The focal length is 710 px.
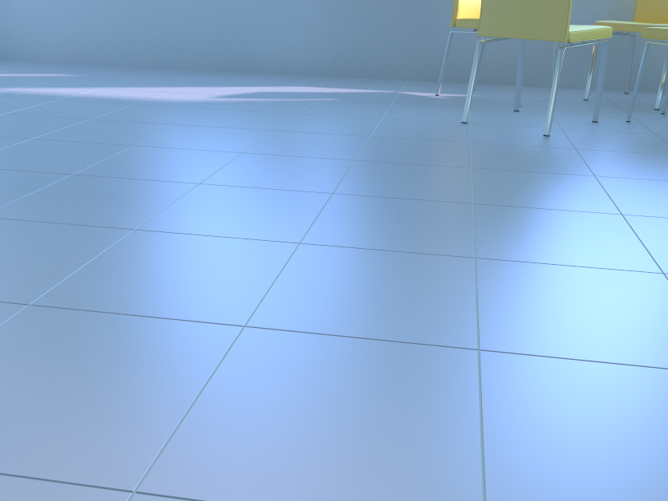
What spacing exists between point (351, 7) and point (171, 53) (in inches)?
44.5

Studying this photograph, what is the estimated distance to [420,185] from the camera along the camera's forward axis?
6.22 feet

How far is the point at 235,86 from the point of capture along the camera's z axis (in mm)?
3671

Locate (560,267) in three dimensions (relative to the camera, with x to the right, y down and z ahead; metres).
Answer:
(0.43, 0.03, 1.35)

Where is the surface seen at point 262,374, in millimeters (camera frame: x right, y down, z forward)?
(-96, 166, 945)

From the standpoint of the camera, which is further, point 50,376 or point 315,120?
point 315,120

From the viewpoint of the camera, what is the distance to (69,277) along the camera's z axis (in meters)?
1.24

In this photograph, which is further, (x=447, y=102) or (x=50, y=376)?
(x=447, y=102)

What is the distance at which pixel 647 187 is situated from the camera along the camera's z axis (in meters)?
1.94

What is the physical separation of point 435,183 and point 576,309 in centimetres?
82

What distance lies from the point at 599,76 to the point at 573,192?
121 centimetres

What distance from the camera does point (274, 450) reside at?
789 millimetres

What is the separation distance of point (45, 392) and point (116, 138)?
1.61 meters

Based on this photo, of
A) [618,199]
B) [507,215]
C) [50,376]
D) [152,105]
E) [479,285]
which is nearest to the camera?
[50,376]

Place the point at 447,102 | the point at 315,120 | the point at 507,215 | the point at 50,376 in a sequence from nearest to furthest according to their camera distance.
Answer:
1. the point at 50,376
2. the point at 507,215
3. the point at 315,120
4. the point at 447,102

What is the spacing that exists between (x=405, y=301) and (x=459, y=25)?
254cm

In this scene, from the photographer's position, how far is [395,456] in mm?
783

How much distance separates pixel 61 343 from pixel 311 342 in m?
0.36

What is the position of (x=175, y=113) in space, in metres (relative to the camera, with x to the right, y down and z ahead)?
(-0.63, -0.55, 2.85)

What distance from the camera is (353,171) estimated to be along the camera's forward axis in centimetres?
202

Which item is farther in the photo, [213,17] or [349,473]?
[213,17]

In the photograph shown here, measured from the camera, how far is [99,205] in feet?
5.41

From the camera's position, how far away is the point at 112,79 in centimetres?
380
